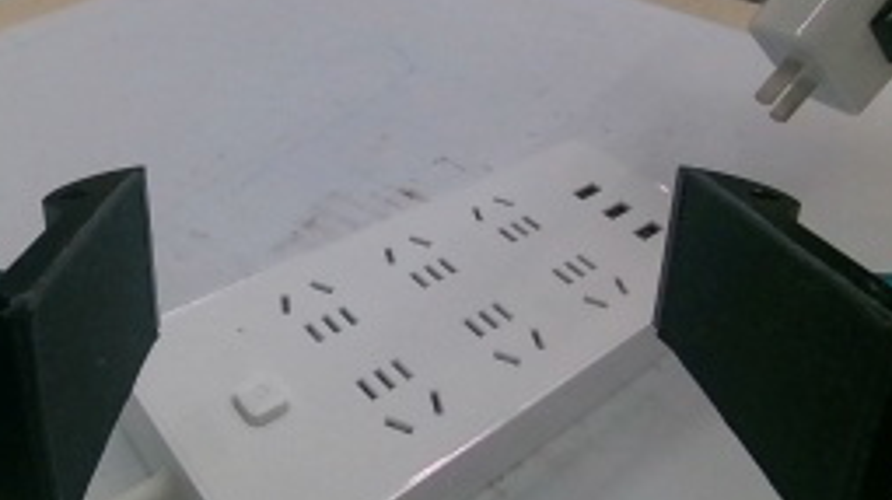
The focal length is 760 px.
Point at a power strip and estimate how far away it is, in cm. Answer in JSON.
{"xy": [362, 379], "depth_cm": 21.3}
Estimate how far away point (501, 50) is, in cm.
45.5
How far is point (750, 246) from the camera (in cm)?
9.0
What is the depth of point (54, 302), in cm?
7.6
